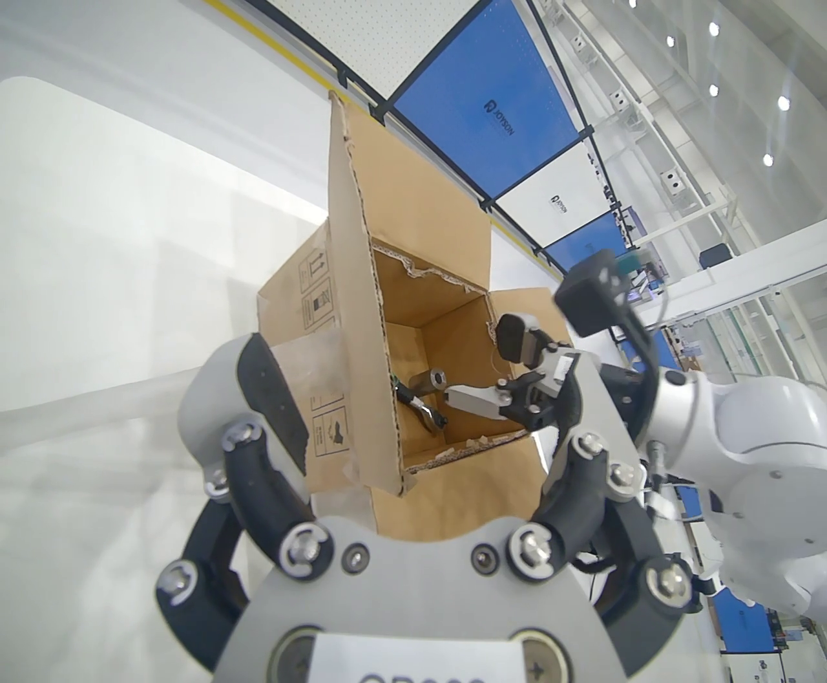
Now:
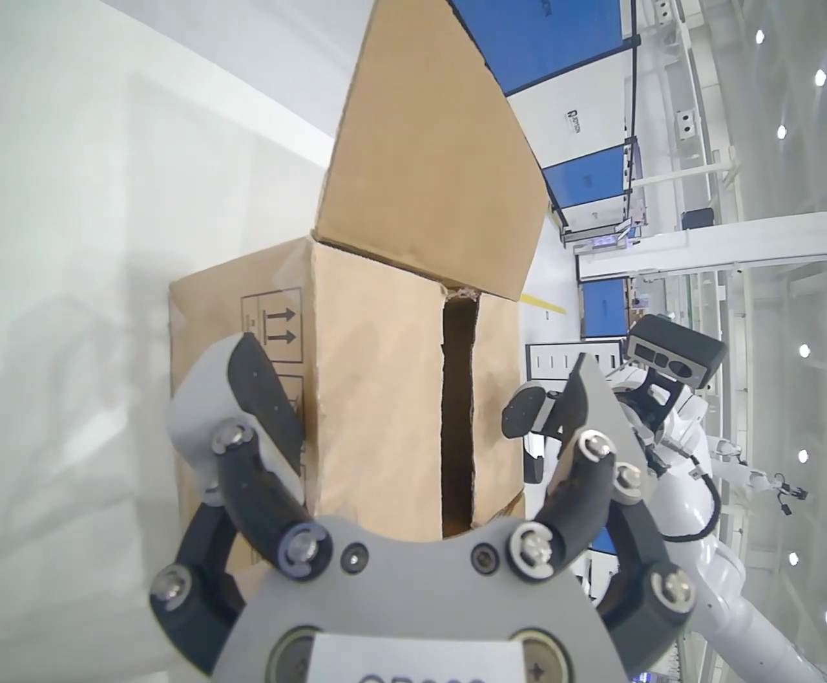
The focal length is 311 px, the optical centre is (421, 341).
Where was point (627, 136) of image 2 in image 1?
[611, 203]
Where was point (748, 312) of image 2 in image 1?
[807, 333]
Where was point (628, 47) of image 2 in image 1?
[585, 136]
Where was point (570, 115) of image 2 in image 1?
[554, 200]
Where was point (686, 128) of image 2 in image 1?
[674, 184]
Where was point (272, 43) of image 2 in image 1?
[313, 199]
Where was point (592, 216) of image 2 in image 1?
hidden
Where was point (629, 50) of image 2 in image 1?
[587, 138]
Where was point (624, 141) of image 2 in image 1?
[610, 207]
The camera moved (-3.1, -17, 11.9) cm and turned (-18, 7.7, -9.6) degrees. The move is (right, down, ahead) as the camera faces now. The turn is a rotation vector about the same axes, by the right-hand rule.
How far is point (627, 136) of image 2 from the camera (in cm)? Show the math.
Match in image 1: (611, 203)
Lens distortion: too large to triangulate
Estimated depth ≈ 303.0 cm
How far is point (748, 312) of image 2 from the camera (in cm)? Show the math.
Match in image 1: (807, 333)
Lens distortion: too large to triangulate
Estimated depth ≈ 585.0 cm
